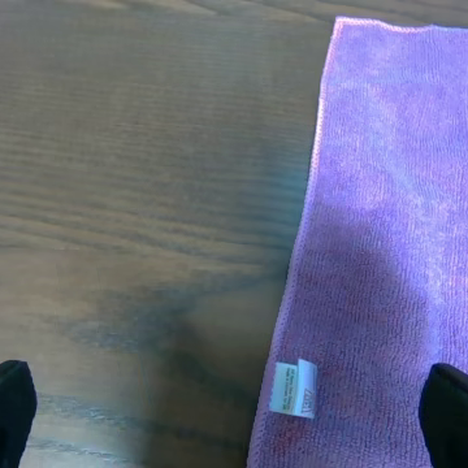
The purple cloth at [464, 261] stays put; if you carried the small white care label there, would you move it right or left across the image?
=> right
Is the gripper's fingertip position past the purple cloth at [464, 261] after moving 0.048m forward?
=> no
